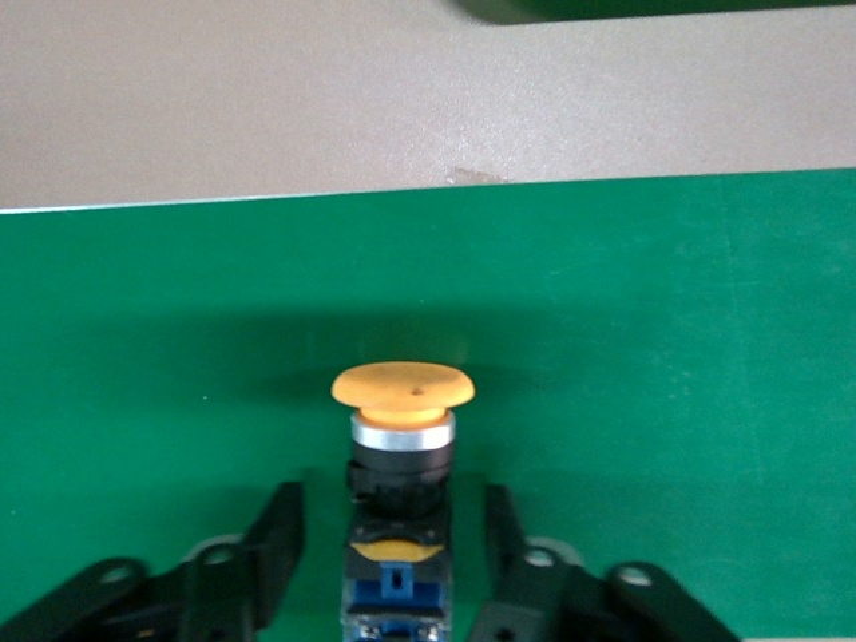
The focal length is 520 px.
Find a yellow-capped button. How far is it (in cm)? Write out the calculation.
Pixel: (403, 395)
Endpoints: (333, 395), (472, 395)
Apparent span = 472 - 333 = 139 px
Physical span ≈ 3.7 cm
Distance = focal length × physical span / apparent span = 520 × 3.7 / 139 = 13.8 cm
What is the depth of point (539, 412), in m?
0.159
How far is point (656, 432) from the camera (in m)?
0.158
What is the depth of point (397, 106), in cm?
21.5
